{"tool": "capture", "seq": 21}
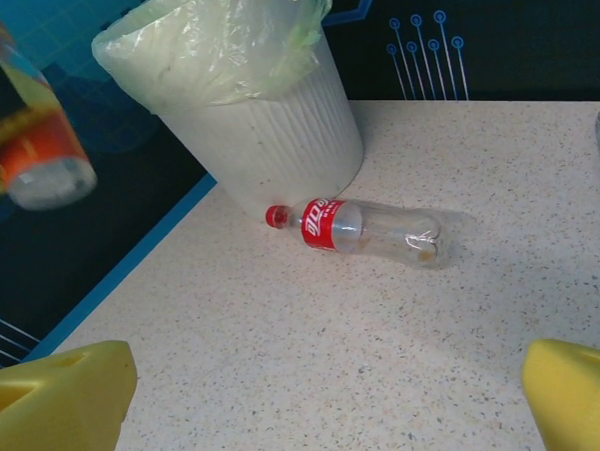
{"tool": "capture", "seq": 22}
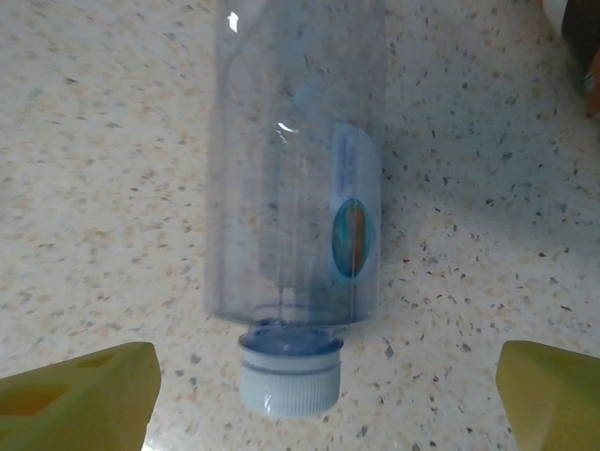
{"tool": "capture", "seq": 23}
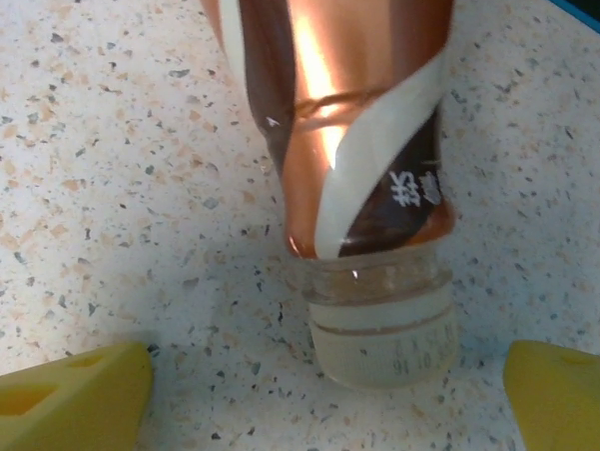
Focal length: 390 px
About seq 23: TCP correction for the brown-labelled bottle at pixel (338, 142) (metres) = right by 0.00, up by 0.05
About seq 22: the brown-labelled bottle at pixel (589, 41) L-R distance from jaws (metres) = right by 0.08
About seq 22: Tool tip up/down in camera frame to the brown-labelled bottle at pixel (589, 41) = up
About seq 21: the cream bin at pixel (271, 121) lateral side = left
